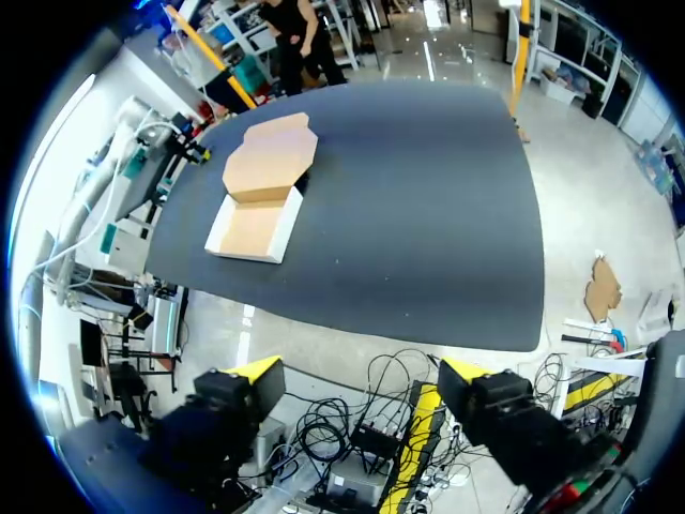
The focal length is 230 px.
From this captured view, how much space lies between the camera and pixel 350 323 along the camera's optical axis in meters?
0.336

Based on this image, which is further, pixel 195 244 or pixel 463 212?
pixel 195 244

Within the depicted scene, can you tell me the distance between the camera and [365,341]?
1.051m

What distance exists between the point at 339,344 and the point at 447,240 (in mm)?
879

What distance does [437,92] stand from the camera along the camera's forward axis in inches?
16.77

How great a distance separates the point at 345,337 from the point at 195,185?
0.939m

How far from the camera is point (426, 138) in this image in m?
0.390

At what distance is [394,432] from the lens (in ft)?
2.713

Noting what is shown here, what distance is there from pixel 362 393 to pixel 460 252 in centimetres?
83.7

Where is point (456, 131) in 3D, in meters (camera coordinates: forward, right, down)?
(0.379, 0.213, -0.312)

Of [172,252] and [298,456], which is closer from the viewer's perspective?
[172,252]

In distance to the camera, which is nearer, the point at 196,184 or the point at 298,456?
the point at 196,184

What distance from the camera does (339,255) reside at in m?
0.367

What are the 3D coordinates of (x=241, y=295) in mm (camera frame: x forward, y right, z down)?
(402, -232, 39)

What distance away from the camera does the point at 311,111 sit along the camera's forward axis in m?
0.511

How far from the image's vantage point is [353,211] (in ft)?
1.253

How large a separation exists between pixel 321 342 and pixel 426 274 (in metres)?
0.901

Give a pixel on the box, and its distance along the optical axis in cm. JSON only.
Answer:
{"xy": [256, 198], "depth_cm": 43.5}
